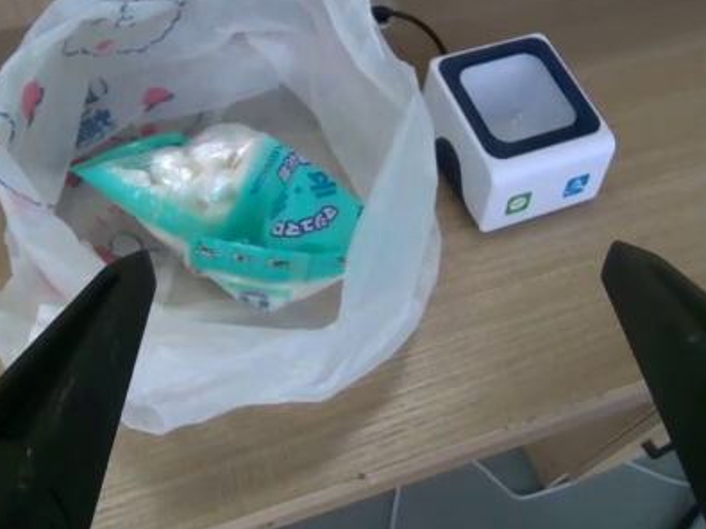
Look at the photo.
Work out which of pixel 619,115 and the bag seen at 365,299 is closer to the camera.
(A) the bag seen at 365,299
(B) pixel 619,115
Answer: (A)
